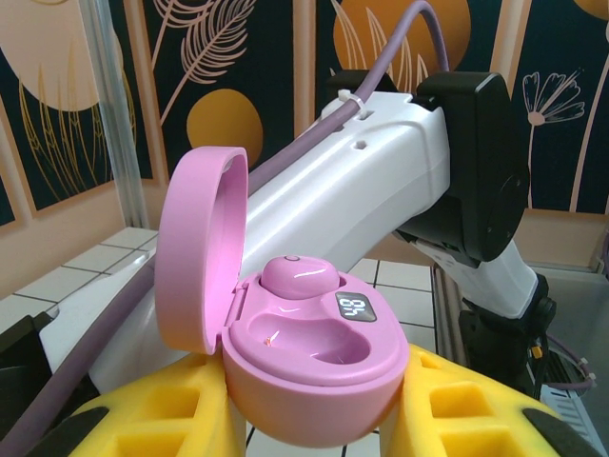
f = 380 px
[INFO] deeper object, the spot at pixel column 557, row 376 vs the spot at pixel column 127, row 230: the spot at pixel column 127, row 230
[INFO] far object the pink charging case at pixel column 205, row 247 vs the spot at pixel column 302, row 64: the spot at pixel column 302, row 64
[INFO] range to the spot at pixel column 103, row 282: 0.139 m
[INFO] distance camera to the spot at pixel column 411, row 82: 0.670 m
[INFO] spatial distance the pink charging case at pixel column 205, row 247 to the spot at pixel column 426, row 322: 0.571 m
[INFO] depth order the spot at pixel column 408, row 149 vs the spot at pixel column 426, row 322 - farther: the spot at pixel column 426, row 322
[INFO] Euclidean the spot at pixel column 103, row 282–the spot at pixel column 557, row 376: 0.550 m
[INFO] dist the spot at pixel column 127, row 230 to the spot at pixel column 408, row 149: 0.849 m
